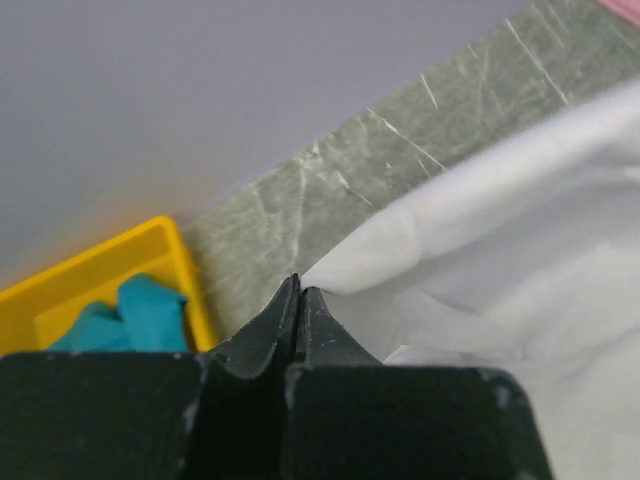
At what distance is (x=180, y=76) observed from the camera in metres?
0.368

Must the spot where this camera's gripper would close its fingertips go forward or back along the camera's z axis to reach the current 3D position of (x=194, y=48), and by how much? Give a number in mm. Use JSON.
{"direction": "forward", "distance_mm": 205}

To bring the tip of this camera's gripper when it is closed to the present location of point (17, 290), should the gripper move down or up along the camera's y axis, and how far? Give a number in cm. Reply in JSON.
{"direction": "down", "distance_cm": 3.9}

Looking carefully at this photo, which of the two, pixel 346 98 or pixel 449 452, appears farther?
pixel 346 98

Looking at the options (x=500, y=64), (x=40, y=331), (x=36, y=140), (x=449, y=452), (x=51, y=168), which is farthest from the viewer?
(x=500, y=64)

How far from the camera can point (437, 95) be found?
528 millimetres

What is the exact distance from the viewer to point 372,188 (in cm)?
49.4

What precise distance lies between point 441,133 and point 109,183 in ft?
1.319

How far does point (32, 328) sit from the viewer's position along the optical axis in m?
0.481

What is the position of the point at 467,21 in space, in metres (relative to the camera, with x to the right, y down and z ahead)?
(0.201, -0.298, 0.522)

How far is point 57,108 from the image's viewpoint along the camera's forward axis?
33.1 centimetres

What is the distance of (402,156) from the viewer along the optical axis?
503 mm

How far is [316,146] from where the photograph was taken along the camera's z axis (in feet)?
1.747

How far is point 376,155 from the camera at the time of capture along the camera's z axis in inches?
20.11

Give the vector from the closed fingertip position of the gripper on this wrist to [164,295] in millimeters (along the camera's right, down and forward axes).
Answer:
(-155, 38, 260)

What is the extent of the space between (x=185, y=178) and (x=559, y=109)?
0.474m

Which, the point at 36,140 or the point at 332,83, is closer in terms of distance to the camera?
the point at 36,140

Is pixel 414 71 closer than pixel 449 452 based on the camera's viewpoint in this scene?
No

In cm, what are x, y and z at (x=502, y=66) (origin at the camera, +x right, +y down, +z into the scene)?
(25.0, -23.9, 52.7)

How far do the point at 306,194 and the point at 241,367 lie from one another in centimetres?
44.6

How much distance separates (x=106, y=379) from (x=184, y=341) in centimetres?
39.1

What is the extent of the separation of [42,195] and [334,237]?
312 millimetres

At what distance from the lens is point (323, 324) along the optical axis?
0.098 meters

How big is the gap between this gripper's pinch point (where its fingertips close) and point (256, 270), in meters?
0.339

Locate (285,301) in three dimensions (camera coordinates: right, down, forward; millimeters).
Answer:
(-10, 17, 116)

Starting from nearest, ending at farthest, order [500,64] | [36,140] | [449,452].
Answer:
[449,452], [36,140], [500,64]

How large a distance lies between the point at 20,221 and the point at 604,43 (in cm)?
73.5
